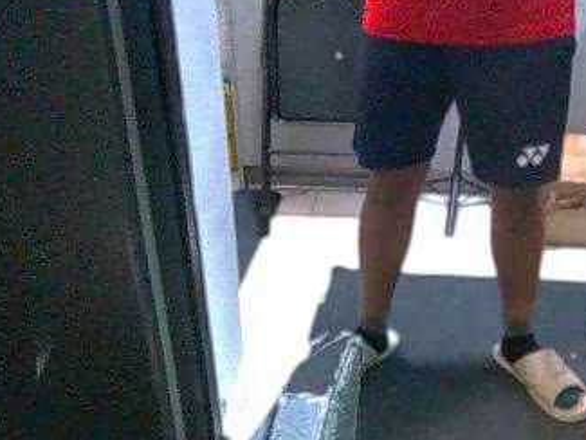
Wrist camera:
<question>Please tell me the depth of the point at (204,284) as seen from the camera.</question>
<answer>110.3 centimetres</answer>
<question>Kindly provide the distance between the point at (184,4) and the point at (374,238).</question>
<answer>56.2 centimetres</answer>
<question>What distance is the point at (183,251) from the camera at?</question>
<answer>104.3 centimetres</answer>
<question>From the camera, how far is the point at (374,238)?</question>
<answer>137.1 centimetres</answer>
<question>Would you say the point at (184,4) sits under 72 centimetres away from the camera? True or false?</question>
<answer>false</answer>
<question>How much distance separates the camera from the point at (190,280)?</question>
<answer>106.0 centimetres</answer>
